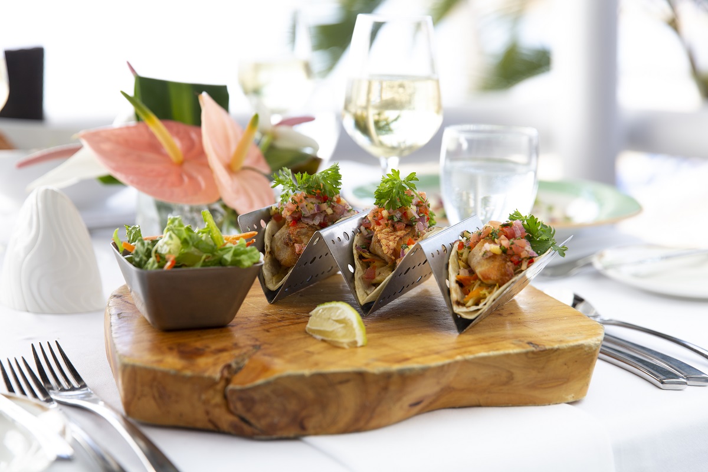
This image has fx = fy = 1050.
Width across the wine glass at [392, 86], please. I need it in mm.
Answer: 74 millimetres
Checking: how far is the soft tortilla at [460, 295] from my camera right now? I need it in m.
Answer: 0.632 metres
